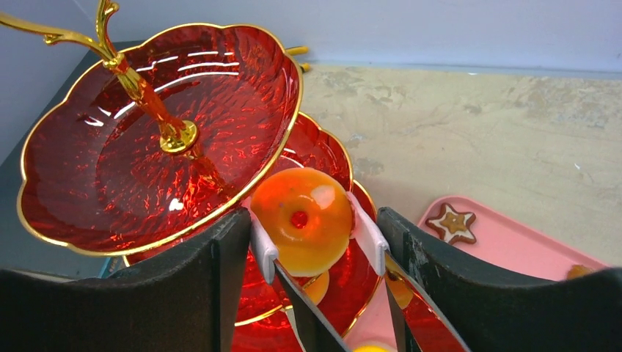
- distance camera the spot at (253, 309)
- about 211 mm
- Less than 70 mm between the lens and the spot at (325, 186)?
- no
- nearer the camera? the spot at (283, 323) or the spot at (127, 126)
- the spot at (127, 126)
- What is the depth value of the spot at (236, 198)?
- about 133 mm
